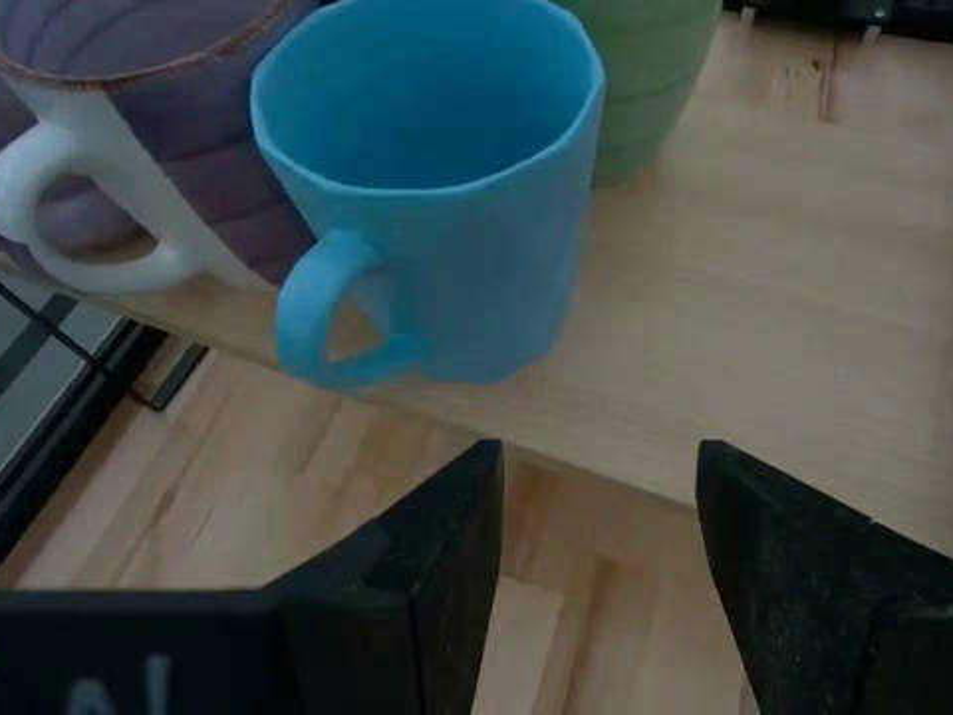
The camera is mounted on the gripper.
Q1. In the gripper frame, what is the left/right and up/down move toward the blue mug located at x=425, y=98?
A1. Move the gripper 0.049 metres left and 0.065 metres up.

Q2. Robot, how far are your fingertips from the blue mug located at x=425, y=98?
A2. The blue mug located at x=425, y=98 is 0.140 metres away.

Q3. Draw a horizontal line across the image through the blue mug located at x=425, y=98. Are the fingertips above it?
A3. No.

